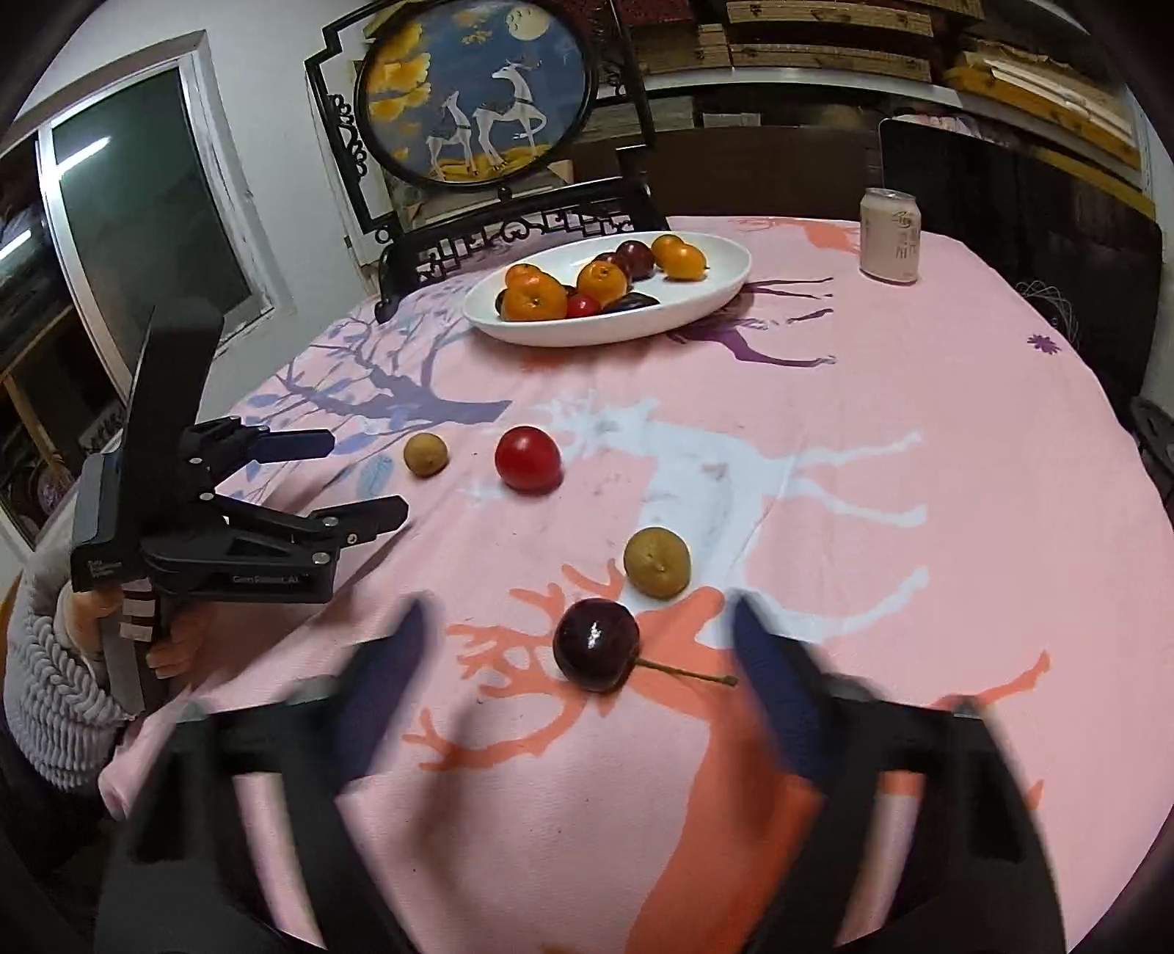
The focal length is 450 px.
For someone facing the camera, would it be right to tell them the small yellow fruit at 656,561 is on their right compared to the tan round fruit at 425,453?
no
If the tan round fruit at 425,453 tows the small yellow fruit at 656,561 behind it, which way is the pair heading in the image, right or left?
left
